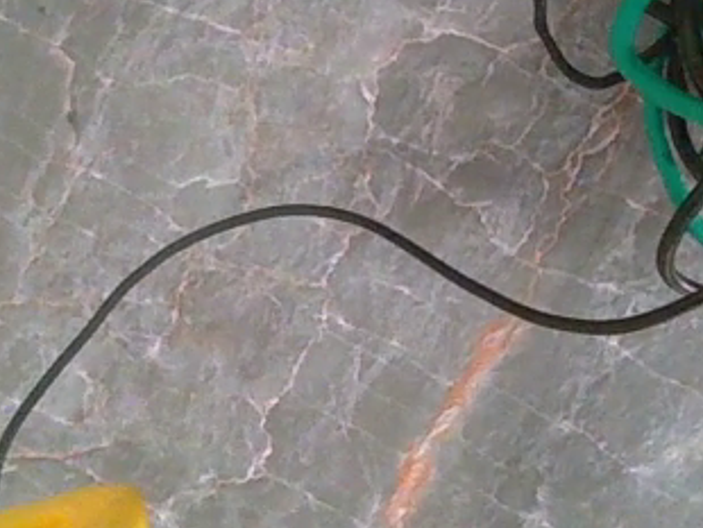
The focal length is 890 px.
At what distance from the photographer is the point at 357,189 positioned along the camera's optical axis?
160mm

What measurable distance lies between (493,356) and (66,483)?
0.326 feet

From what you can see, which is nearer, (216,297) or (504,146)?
(504,146)

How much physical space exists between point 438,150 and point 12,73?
0.08 metres

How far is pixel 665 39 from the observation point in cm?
12.5

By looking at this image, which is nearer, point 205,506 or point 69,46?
point 69,46

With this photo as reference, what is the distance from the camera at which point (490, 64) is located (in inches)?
5.71

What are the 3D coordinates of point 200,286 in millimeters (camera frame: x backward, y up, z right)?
(-176, -4, -29)

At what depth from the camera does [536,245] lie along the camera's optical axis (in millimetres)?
154

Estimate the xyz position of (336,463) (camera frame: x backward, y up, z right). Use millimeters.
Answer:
(-182, -39, -3)

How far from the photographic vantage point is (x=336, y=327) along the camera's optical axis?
0.560 feet

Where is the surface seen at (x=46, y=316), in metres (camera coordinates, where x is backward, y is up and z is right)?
(-0.188, -0.010, -0.062)

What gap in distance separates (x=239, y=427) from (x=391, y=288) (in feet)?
0.15

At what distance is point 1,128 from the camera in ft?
0.57

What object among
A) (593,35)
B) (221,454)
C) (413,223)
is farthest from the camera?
(221,454)

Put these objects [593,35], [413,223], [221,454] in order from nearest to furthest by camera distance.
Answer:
[593,35]
[413,223]
[221,454]

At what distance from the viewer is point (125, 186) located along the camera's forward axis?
0.17 meters

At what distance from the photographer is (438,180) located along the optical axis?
155 millimetres

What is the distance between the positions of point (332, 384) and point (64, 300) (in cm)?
5.7

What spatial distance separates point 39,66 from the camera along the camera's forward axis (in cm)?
16.8

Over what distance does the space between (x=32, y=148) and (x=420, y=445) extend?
94 millimetres

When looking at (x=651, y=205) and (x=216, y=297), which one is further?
(x=216, y=297)
